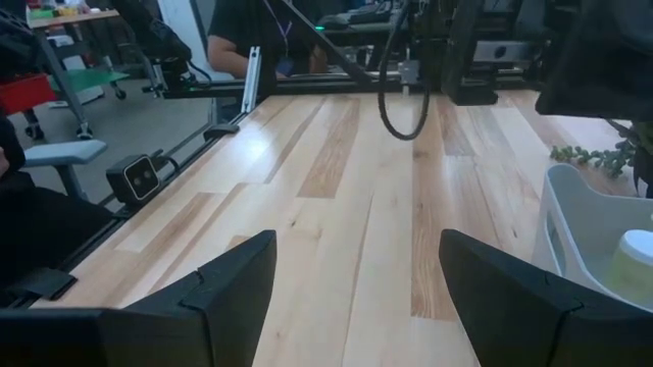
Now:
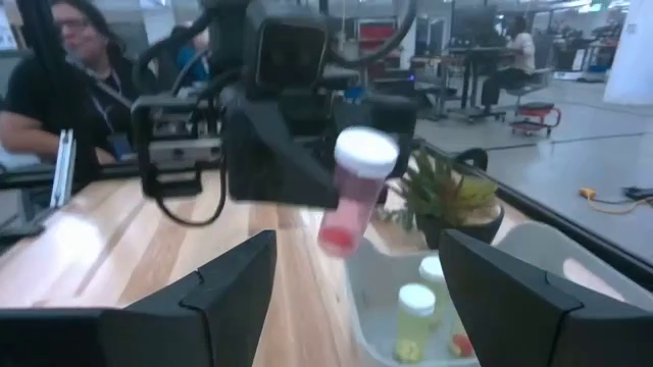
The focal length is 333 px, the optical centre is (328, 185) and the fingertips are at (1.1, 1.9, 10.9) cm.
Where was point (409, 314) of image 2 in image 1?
[636, 260]
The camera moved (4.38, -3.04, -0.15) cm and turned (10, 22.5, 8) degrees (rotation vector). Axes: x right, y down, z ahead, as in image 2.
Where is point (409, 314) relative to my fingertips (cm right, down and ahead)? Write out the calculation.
In image 1: (636, 260)
Lens distortion: small
Corrected for the turn = (636, 260) rotated by (-10, -22.5, -8) degrees = (467, 271)
Shift in x = 467 - 409 = 58 px
Pixels from centre = 467 - 328 = 139 px
Depth = (focal length × move right - pixels from centre × move ahead) / shift = (333 × 4.38 - 139 × (-0.15)) / 58 = (1458.54 - (-20.85)) / 58 = 1479.39 / 58 = 25.5 cm
Right of the camera = (x - centre x) × depth / focal length = (409 - 328) × 25.5 / 333 = 6.2 cm
Down from the camera = (y - centre y) × depth / focal length = (314 - 185) × 25.5 / 333 = 9.9 cm
Offset = (right, down, depth) - fingertips = (6.2, 9.9, 25.5) - (1.1, 1.9, 10.9) = (5.1, 8.0, 14.6) cm
Is that point where the fingertips would close? no
